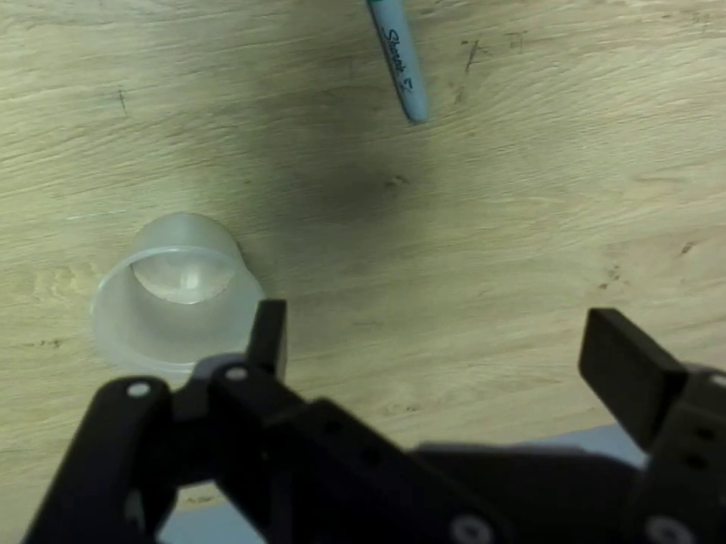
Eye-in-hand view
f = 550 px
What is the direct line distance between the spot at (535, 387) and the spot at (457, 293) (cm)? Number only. 17.6
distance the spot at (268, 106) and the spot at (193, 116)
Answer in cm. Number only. 5.1
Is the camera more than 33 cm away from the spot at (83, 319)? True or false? true
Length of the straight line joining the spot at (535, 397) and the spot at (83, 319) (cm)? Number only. 46.9
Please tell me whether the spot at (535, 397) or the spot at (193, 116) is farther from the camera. spot at (535, 397)
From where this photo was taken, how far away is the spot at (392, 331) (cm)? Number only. 52.6
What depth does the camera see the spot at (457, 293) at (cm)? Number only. 52.0
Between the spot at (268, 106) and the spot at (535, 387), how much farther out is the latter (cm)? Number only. 24.1
